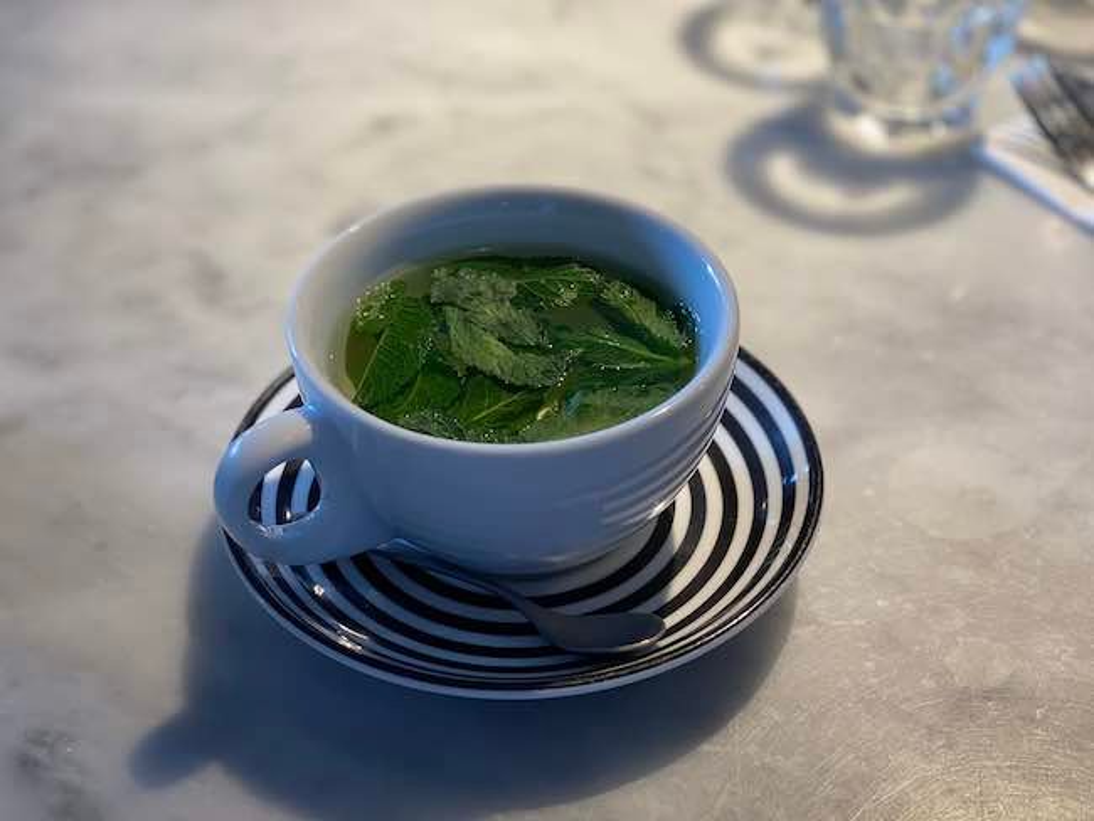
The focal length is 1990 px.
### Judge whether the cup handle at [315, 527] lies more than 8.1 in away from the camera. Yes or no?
Yes.

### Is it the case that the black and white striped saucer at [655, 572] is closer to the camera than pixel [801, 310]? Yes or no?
Yes.

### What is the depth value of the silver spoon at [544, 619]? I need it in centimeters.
Estimated at 47.9 cm.

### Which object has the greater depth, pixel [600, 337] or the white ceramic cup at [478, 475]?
Pixel [600, 337] is further away.

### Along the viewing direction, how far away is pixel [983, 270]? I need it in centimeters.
Around 66.1 cm.

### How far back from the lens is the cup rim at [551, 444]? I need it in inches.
It's 18.0 in away.

